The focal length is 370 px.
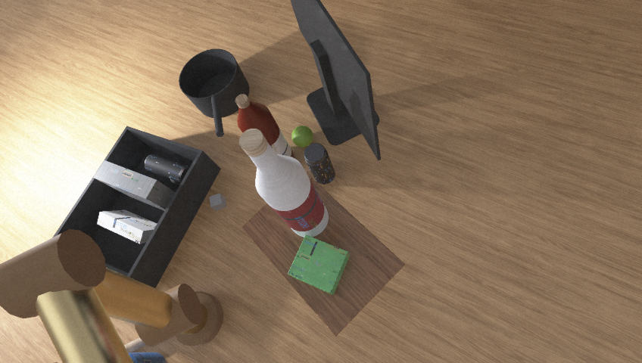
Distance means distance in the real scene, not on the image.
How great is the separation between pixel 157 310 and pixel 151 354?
0.815 ft

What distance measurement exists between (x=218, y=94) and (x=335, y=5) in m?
0.57

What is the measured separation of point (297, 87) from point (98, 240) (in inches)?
31.20

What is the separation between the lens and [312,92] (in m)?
1.21

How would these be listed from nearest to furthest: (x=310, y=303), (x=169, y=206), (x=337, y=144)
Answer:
(x=310, y=303)
(x=169, y=206)
(x=337, y=144)

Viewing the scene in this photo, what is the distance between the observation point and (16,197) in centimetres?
129.9

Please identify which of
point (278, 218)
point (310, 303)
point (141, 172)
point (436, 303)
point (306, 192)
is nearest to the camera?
point (306, 192)

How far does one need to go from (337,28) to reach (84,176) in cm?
104.9

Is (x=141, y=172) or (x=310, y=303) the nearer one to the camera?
(x=310, y=303)

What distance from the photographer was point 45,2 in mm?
1761

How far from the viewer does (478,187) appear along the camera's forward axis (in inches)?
38.62

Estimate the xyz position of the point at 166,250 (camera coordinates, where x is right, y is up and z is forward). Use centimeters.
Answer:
(-43.5, -19.6, 105.0)

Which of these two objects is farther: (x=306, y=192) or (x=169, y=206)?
(x=169, y=206)

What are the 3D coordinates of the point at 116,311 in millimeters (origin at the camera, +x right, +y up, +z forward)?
(-379, -241, 687)

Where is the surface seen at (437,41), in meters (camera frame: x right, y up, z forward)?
(0.378, 0.451, 1.200)

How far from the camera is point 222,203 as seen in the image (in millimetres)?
1090

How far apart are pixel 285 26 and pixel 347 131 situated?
1.757 ft

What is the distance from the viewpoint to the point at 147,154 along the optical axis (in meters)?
1.25

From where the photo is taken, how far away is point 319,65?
0.94m

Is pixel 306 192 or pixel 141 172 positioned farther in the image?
pixel 141 172

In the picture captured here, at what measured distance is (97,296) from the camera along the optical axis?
0.60 meters

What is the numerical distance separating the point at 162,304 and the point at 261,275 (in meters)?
0.28

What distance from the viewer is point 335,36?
0.74 meters
